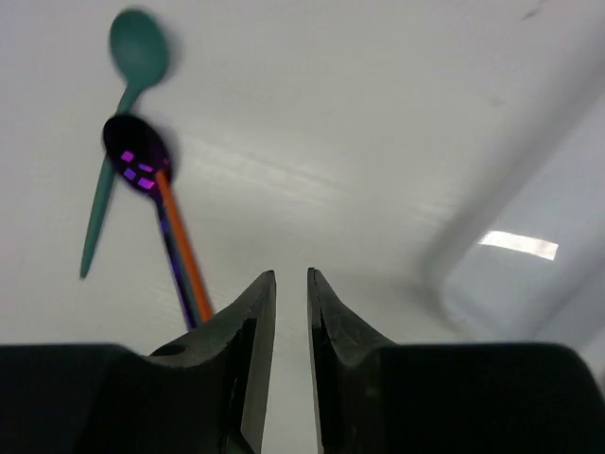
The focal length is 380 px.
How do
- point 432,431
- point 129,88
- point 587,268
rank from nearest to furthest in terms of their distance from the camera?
point 432,431
point 587,268
point 129,88

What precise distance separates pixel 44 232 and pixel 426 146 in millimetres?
264

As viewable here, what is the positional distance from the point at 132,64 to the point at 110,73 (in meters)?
0.028

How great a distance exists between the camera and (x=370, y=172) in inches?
8.95

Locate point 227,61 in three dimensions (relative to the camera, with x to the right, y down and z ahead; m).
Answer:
(-0.050, -0.108, 0.239)

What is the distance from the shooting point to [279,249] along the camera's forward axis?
0.777 ft

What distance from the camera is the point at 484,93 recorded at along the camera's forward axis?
0.216 m

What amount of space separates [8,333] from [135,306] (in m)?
0.104

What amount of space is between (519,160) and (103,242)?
10.59 inches

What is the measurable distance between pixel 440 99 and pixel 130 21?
0.664 feet

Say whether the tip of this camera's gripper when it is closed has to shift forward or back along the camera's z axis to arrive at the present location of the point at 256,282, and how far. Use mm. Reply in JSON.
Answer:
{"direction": "back", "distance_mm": 20}

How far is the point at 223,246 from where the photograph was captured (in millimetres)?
242

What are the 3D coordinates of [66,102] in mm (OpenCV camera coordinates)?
(-165, -88, 256)

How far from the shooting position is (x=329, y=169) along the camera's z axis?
0.758 feet

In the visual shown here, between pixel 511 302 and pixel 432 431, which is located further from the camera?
pixel 511 302

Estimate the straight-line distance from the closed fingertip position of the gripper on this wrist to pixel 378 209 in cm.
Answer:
9.8

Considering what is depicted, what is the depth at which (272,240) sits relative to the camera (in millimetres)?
237

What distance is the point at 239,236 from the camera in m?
0.240

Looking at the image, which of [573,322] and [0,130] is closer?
[573,322]

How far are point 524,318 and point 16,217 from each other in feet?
1.121

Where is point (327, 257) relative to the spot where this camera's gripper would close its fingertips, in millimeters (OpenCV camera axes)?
(20, -2, 83)

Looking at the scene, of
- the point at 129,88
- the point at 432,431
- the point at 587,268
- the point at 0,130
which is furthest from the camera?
the point at 0,130

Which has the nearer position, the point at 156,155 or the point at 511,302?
the point at 511,302

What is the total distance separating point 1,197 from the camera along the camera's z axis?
26.6 cm

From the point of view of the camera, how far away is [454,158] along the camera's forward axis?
220 millimetres

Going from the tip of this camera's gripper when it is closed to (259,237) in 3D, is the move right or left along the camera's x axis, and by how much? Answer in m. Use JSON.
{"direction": "left", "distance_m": 0.023}

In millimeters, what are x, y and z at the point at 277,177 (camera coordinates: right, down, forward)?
(-17, -33, 236)
